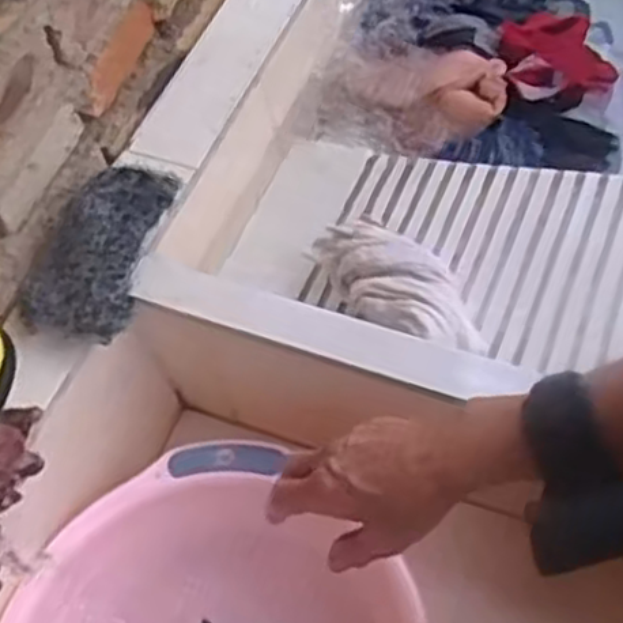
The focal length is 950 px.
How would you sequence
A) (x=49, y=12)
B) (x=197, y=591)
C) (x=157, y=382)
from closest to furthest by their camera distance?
(x=49, y=12) → (x=197, y=591) → (x=157, y=382)

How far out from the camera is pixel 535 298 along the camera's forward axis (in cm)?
74.5

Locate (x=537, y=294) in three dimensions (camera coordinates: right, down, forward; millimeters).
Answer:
(181, -13, 747)

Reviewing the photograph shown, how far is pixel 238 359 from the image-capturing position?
754 mm

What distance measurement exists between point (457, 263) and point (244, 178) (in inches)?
8.29

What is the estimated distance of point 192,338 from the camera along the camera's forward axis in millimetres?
751

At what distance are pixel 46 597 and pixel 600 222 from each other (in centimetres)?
50.4

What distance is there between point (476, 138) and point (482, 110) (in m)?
0.030

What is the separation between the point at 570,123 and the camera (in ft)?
2.950

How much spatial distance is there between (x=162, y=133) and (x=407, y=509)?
418 millimetres

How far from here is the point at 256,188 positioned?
0.879 meters

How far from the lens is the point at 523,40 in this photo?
0.947 metres

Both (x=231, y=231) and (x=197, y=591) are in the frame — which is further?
(x=231, y=231)

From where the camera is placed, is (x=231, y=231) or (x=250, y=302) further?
(x=231, y=231)

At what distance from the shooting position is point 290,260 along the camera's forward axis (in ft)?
2.773

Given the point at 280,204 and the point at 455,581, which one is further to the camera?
the point at 280,204

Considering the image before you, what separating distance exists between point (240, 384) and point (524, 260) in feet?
0.841

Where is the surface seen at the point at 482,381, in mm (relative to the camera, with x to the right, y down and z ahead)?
(119, 48, 656)

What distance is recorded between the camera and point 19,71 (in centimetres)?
67.0

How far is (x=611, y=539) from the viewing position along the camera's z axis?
1.591 ft

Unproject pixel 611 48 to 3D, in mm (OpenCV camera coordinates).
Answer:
(330, -290, 1006)

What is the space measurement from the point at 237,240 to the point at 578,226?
0.304 meters

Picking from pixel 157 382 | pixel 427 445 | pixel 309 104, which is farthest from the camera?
pixel 309 104
